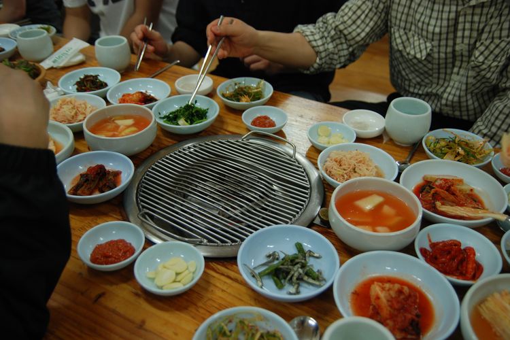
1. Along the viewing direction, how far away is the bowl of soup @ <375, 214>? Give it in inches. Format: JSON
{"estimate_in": 28}
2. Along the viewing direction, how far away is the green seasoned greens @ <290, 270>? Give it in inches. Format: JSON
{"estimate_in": 26}
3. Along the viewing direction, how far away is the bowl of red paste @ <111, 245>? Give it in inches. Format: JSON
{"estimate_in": 27}
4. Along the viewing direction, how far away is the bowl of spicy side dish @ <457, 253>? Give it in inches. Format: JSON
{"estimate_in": 26}
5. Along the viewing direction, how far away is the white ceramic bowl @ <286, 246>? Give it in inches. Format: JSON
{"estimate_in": 28}
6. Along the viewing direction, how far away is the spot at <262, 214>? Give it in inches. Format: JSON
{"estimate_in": 30}
